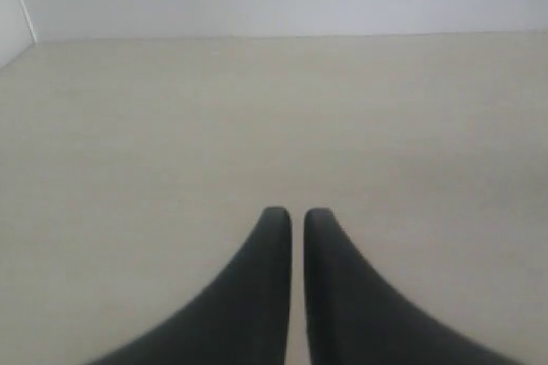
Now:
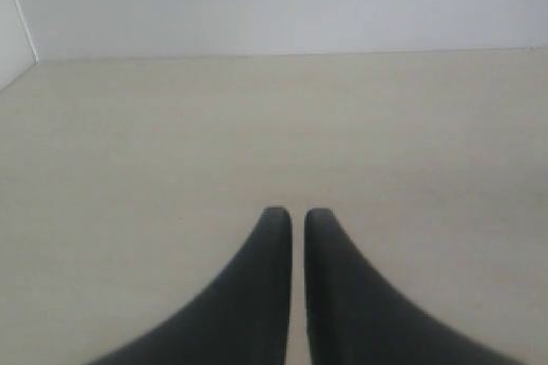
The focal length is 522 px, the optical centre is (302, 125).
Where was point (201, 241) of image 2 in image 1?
[200, 225]
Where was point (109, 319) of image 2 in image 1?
[106, 302]
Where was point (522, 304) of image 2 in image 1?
[522, 292]
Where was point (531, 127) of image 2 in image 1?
[534, 113]
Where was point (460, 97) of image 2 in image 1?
[462, 82]
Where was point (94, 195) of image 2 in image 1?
[92, 177]
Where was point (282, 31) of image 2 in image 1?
[283, 13]
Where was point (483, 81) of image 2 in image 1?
[486, 66]
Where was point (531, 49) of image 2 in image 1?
[535, 34]
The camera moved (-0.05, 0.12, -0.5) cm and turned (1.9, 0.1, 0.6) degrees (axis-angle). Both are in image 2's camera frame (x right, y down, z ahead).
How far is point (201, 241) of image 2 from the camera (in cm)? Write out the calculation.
In image 1: (200, 225)
Lens distortion: small
With the camera's turn undone = (200, 225) rotated by (-1.9, -0.1, -0.6) degrees = (199, 244)
Shift in y = 244 - 241 = 3 px, too small to triangulate
Depth by eye ≈ 41.2 cm
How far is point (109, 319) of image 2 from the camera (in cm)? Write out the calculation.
In image 1: (106, 302)
Lens distortion: small
With the camera's turn undone = (106, 302) rotated by (-1.9, -0.1, -0.6) degrees = (105, 324)
Shift in y = 324 - 319 = 5 px, too small to triangulate
Depth by eye ≈ 35.4 cm
